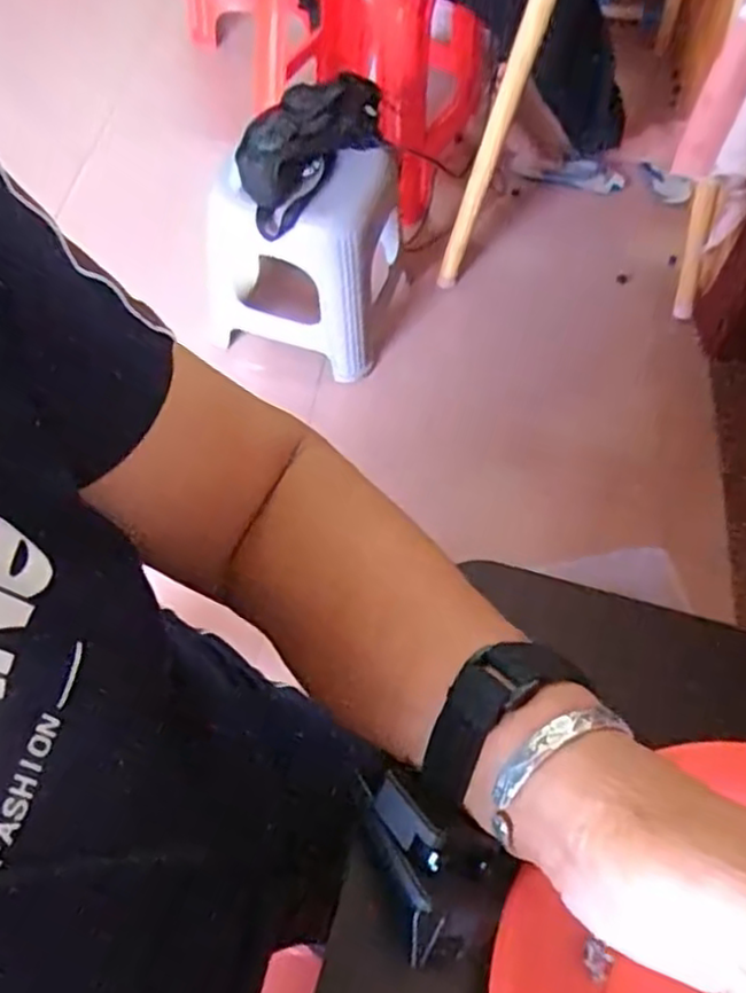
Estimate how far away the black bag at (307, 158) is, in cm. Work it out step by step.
Edge pixels: (248, 196), (376, 85)
Real span ≈ 26.5 cm
Apparent span = √((376 - 248)² + (196 - 85)²) = 169 px
Focal length ≈ 770 px
Distance = focal length · real span / apparent span = 770 · 26.5 / 169 = 120.7 cm
